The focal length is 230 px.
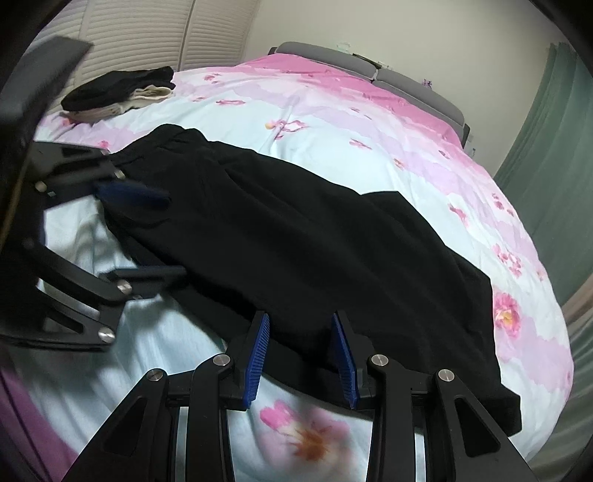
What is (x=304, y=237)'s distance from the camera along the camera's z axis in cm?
19.2

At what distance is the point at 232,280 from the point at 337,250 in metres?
0.09

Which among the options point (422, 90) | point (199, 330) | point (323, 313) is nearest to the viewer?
point (199, 330)

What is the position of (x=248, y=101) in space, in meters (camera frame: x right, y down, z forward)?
(-0.116, -0.341, 0.475)

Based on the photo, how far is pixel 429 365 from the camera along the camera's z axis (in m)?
0.13

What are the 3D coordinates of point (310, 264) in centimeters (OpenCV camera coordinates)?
(1.1, 1.9, 17.8)

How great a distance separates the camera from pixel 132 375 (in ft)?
0.29

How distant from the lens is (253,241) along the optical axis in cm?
18.4

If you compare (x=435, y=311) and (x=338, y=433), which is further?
(x=435, y=311)

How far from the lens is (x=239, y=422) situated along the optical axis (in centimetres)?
9.4

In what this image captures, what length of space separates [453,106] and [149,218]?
7.619 feet

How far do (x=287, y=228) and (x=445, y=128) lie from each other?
1.56 metres

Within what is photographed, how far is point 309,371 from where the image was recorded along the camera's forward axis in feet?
0.40

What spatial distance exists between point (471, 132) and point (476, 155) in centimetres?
25.5

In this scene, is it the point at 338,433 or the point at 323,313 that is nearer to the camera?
the point at 338,433

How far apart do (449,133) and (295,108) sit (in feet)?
4.05

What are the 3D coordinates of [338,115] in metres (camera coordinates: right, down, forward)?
(0.108, -0.328, 0.525)

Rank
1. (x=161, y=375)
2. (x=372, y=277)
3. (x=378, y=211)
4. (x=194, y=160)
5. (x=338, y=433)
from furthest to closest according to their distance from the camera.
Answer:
(x=378, y=211) → (x=194, y=160) → (x=372, y=277) → (x=338, y=433) → (x=161, y=375)

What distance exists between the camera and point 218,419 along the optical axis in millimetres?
46

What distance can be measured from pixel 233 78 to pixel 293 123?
512 mm

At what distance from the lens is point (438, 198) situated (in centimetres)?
40.4

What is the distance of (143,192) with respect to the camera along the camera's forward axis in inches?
5.12

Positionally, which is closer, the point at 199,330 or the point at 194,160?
the point at 199,330
